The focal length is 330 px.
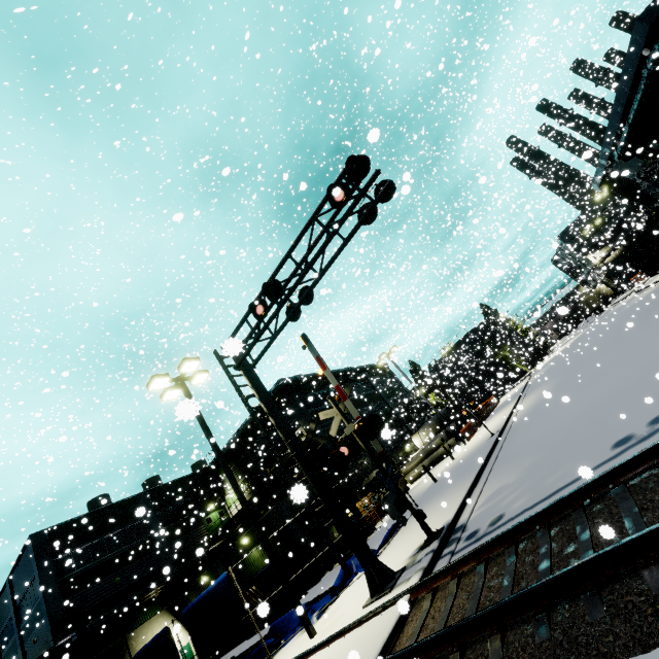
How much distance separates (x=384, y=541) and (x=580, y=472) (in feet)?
41.6

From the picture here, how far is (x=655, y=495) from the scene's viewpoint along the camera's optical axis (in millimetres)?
4410

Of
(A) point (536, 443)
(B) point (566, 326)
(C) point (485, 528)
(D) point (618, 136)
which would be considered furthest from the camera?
(B) point (566, 326)

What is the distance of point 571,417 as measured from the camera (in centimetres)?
1143

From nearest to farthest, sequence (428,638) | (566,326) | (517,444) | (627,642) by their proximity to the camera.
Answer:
(627,642) < (428,638) < (517,444) < (566,326)

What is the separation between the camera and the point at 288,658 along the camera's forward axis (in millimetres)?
10148

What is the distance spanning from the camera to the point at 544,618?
3773 millimetres

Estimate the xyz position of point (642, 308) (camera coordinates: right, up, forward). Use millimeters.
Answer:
(22777, 1539, 24016)

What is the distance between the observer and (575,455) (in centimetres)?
808

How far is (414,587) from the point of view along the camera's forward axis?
22.7 feet

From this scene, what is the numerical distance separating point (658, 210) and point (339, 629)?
41.6 m

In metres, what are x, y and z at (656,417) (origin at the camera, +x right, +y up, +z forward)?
(6.61, -1.78, 6.66)

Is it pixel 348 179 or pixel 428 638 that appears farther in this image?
pixel 348 179

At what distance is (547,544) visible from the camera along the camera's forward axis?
5211 millimetres

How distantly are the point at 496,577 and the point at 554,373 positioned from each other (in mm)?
28435

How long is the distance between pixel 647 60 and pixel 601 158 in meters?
13.4

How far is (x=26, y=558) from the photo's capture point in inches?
1056

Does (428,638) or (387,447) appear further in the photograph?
(387,447)

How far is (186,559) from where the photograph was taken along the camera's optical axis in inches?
1225

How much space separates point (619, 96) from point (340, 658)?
104 feet

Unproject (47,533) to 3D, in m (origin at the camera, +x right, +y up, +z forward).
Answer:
(-22.73, -16.50, 26.59)

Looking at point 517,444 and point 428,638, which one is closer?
point 428,638

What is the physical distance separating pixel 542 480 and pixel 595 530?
3.96 metres
